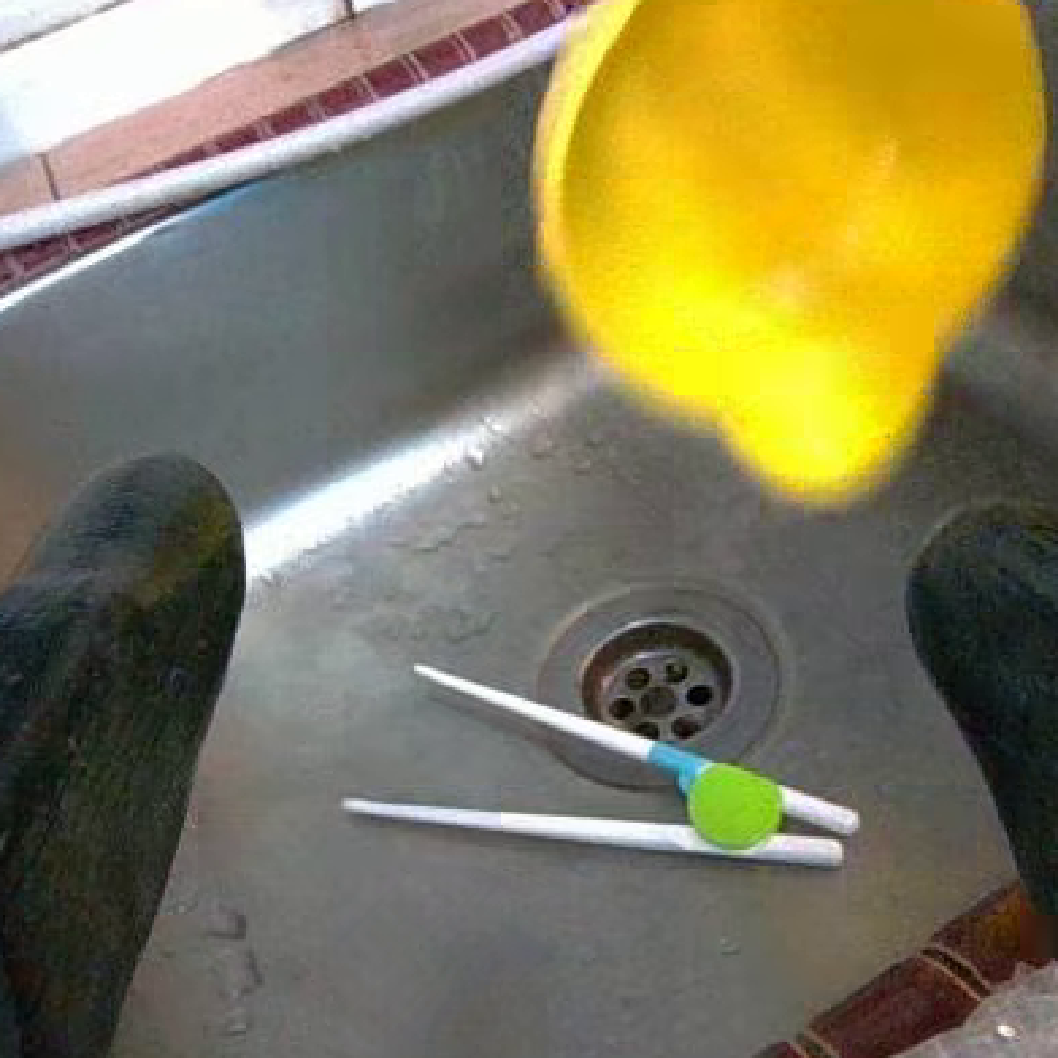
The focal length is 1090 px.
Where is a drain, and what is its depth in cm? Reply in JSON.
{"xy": [672, 664], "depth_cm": 36.6}
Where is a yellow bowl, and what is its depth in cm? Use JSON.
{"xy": [791, 131], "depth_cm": 20.4}
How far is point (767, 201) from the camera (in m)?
0.211
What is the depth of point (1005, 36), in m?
0.183
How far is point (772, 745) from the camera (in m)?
0.335
